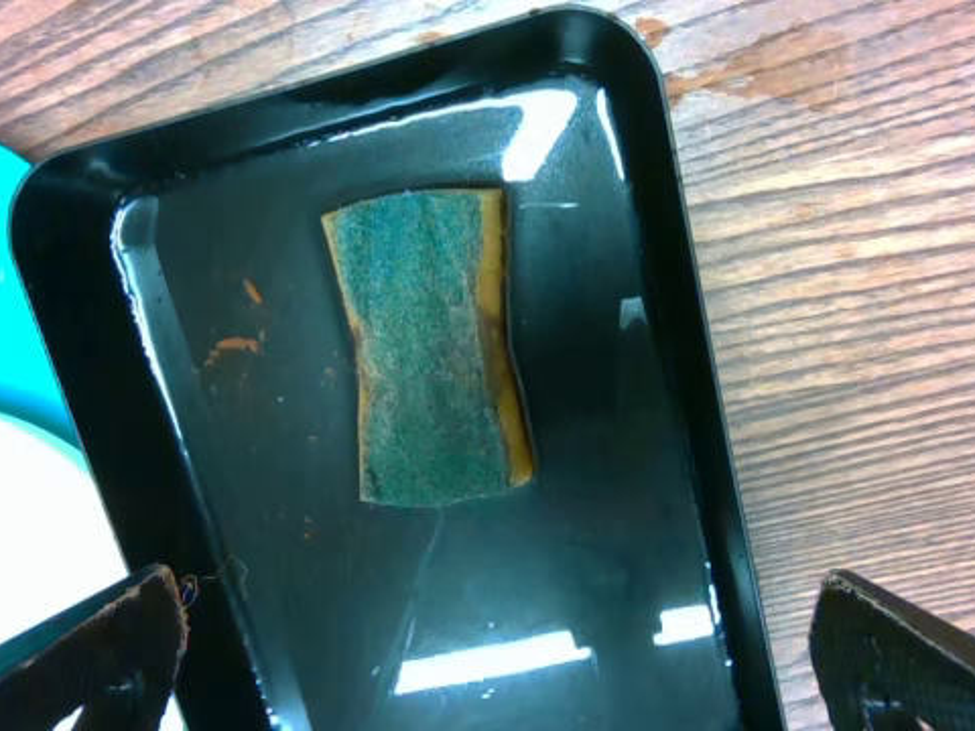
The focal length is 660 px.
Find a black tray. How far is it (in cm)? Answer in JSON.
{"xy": [358, 589], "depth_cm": 24.2}
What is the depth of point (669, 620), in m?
0.235
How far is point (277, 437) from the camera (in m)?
0.233
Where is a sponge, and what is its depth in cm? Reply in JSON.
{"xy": [415, 242], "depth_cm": 19.0}
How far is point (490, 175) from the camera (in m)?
0.212
